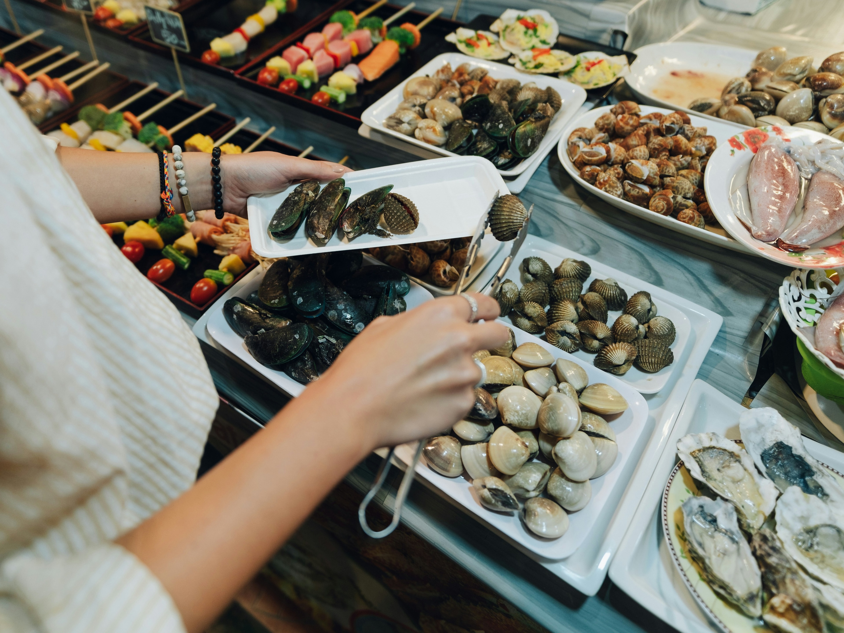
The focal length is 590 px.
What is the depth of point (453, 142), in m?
0.561
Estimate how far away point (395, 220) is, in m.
0.425
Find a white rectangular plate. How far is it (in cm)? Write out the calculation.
Location: (416, 181)
Edge pixels: (249, 232), (505, 184)
Span in pixels = sqrt((505 - 249)^2 + (232 - 184)^2) = 260 px
True span ≈ 20.1 cm
Depth = focal length * true span / span in pixels = 590 * 20.1 / 260 = 45.6 cm
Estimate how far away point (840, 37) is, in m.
0.620
